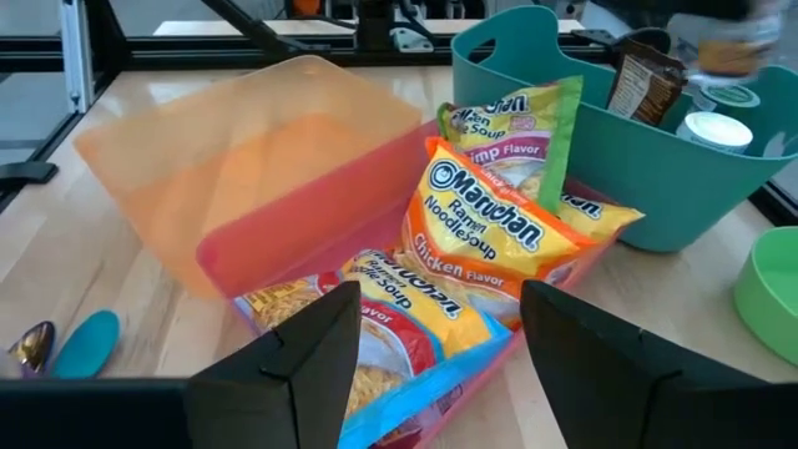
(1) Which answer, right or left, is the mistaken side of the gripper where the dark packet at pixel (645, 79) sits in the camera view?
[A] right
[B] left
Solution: B
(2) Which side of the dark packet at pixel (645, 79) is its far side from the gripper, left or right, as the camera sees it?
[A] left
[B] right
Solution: B
